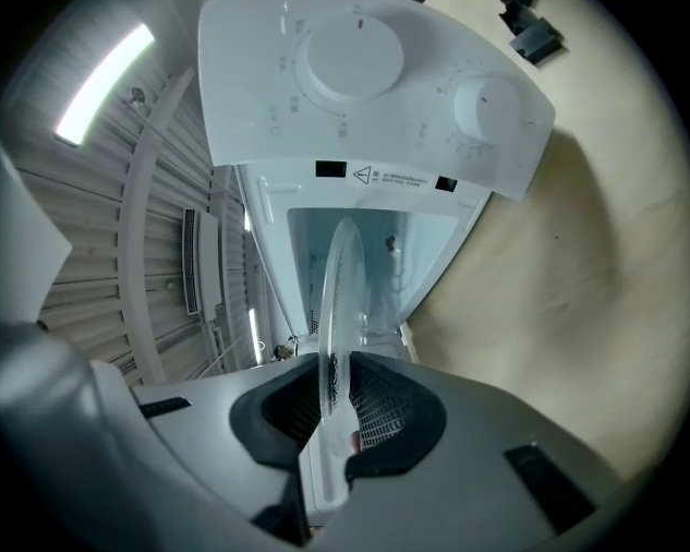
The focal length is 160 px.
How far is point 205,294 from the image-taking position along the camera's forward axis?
1958mm

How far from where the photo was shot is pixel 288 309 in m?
0.23

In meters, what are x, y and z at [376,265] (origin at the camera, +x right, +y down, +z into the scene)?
(0.079, -0.026, 0.406)

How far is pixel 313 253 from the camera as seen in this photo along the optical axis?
0.49m

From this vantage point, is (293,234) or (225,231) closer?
(293,234)

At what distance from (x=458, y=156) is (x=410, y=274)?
21.3 centimetres

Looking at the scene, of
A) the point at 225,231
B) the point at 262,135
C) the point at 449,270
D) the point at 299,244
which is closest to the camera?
the point at 262,135

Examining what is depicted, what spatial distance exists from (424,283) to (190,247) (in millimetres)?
2604

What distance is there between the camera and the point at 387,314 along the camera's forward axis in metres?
0.36

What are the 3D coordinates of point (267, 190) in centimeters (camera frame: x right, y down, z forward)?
(-5.7, -6.3, 10.7)

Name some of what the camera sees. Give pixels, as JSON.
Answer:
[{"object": "clear glass turntable plate", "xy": [336, 313]}, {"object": "dial panel", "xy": [366, 84]}]

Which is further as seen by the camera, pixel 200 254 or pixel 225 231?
pixel 225 231

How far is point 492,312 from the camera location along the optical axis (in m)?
0.16

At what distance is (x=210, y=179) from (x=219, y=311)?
2451 mm

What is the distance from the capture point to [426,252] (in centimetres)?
22.2

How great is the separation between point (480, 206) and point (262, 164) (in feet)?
0.68

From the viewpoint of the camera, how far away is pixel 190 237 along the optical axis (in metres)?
1.64

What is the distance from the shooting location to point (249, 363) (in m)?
3.42
